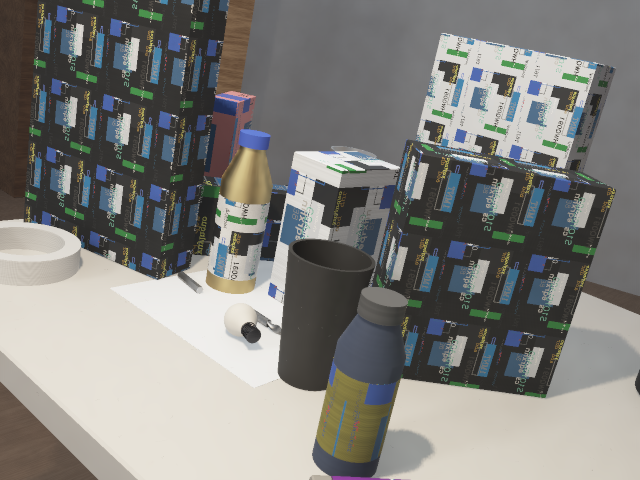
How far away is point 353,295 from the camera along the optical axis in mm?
513

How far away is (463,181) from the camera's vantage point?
536 mm

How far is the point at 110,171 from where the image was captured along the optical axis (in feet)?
2.253

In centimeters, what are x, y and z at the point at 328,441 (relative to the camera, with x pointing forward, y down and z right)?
(44.1, 13.1, 0.6)

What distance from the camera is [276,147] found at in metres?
4.304

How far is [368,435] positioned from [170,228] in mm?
332

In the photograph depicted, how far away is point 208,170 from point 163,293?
228mm

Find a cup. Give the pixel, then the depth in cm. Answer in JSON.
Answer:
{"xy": [318, 307], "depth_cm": 51.0}

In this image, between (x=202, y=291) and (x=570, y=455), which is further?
(x=202, y=291)

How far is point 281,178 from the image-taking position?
4.340m

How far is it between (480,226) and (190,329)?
26.6cm

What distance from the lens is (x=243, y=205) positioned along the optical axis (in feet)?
2.168

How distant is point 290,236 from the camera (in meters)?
0.673

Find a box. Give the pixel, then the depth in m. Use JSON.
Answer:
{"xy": [488, 264], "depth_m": 0.561}

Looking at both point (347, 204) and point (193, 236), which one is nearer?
point (347, 204)

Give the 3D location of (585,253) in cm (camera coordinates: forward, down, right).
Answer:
(56.4, 1.1, 22.1)

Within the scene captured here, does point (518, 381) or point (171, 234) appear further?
point (171, 234)

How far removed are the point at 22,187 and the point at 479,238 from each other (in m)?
3.134

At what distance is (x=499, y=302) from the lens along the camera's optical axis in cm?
57.3
